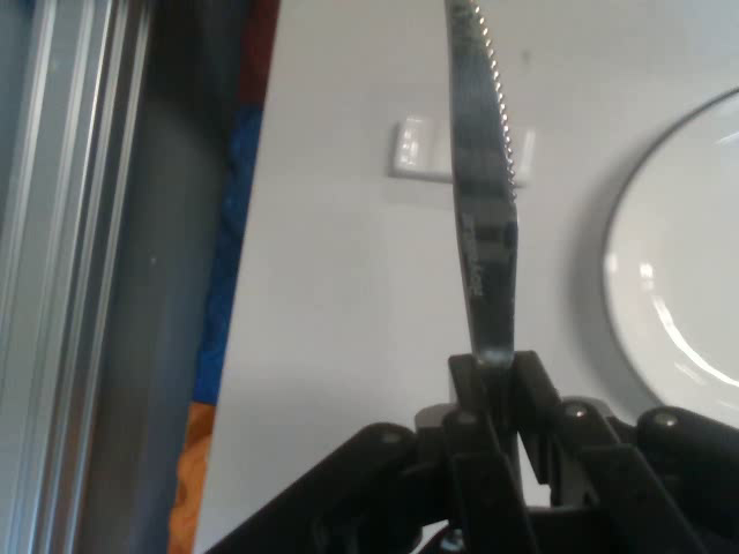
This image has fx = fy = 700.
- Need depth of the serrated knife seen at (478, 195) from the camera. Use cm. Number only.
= 15.6
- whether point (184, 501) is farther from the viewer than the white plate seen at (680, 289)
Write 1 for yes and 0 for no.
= 1
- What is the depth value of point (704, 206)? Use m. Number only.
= 0.348
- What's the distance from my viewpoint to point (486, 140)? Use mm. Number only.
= 151
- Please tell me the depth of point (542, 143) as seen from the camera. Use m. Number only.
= 0.376
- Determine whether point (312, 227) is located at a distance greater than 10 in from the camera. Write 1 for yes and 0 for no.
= 1
